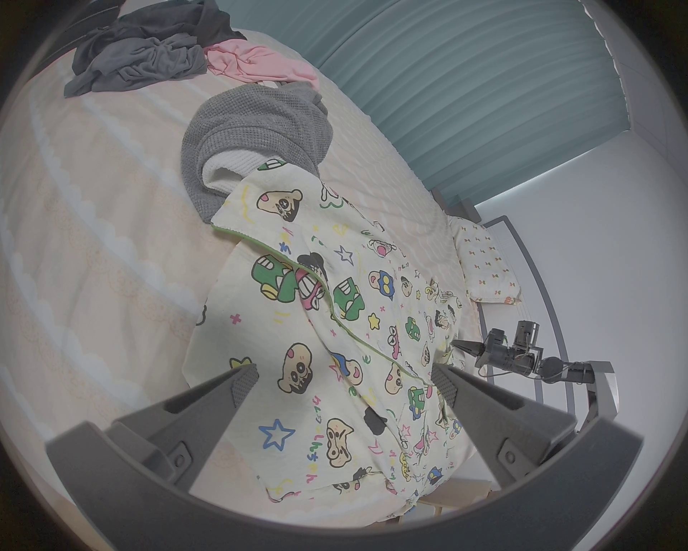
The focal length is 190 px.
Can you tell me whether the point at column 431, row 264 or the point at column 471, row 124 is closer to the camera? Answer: The point at column 431, row 264, by the look of it.
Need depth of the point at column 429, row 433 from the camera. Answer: 26.0 centimeters.
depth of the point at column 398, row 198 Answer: About 54.4 centimeters from the camera.
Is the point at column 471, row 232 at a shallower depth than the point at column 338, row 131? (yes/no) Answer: No.
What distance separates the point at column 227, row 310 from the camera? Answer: 12.7 centimeters, roughly.
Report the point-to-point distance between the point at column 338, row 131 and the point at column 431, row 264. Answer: Around 47.1 centimeters, point to point.
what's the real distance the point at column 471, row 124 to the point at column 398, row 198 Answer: Roughly 119.3 centimeters in a straight line.
